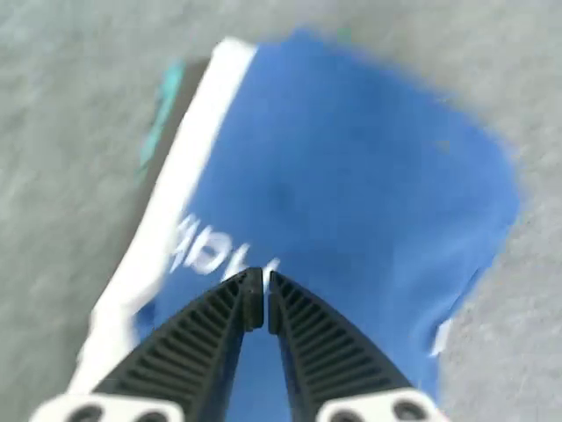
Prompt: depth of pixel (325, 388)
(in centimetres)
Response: 8.4 cm.

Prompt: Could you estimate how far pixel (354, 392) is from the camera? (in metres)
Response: 0.082 m.

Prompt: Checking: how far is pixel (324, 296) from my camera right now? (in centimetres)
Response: 16.2 cm.

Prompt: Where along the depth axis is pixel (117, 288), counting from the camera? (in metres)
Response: 0.179 m.

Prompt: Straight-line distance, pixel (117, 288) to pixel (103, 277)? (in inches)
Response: 1.5 in.

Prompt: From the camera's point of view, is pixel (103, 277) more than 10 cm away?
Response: Yes.

